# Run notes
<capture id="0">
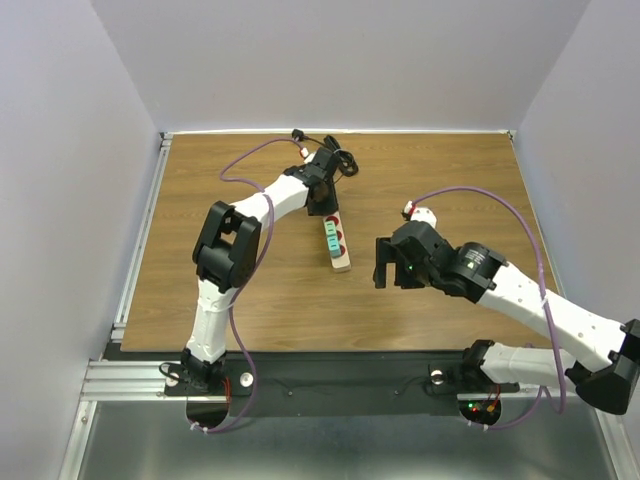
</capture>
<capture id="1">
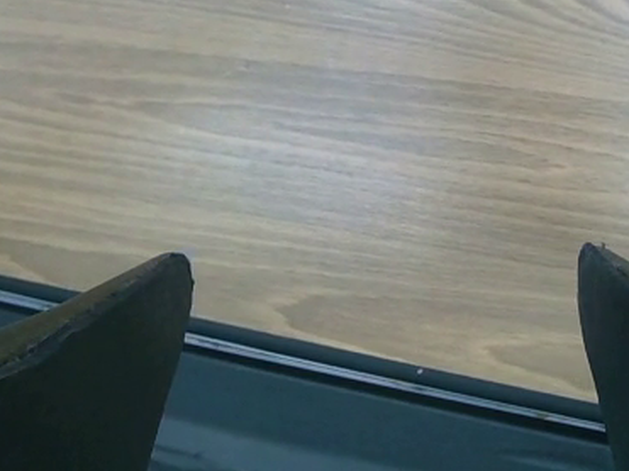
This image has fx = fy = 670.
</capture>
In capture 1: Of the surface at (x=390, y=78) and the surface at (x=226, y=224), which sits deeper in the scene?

Looks like the surface at (x=226, y=224).

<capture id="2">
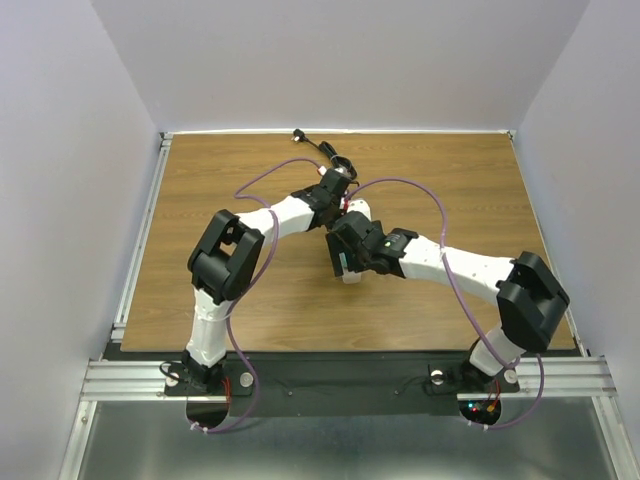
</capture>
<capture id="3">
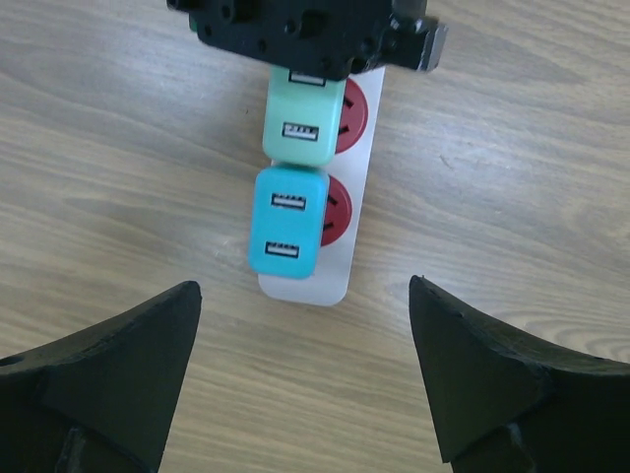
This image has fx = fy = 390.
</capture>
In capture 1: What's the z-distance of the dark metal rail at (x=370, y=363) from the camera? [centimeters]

Roughly 35 cm from the viewpoint.

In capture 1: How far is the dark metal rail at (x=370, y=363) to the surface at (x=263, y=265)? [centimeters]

approx 7 cm

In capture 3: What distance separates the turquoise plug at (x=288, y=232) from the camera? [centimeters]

The camera is 14 cm from the turquoise plug at (x=288, y=232).

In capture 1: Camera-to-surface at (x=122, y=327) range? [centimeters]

It's 12 cm away.

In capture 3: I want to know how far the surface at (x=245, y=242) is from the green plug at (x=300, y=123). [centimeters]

About 11 cm, straight-line.

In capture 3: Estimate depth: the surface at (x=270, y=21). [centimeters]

9 cm.

